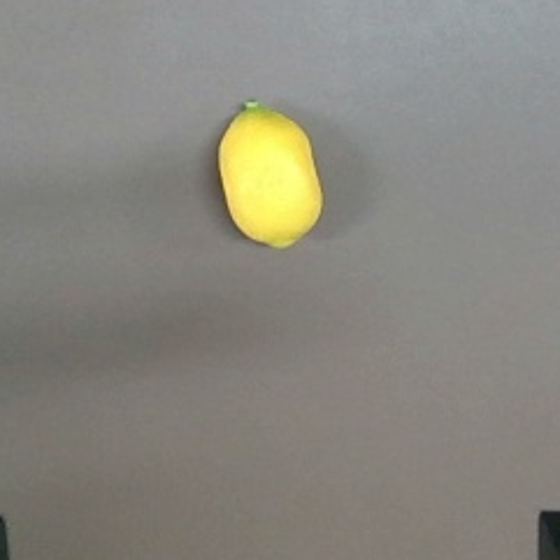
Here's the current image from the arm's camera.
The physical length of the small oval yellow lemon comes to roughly 3.6 inches.
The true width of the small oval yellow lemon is 2.2 inches.
